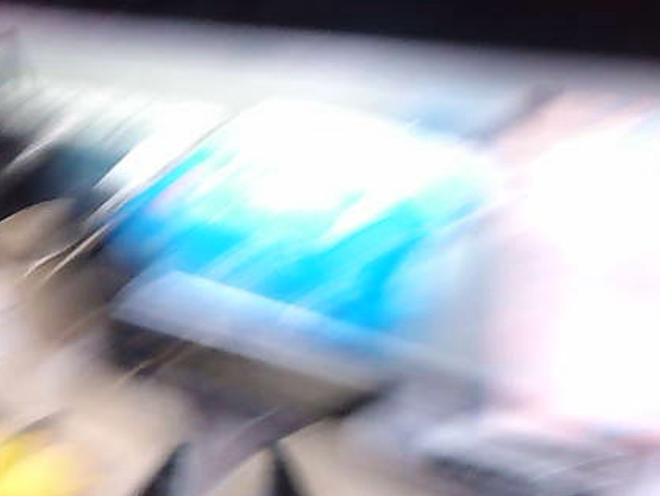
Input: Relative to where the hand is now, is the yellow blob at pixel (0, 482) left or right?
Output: left
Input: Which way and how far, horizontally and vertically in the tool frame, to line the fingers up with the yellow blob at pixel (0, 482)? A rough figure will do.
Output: 8 in to the left, 13 in down
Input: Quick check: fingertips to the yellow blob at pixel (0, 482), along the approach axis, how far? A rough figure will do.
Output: 9 in
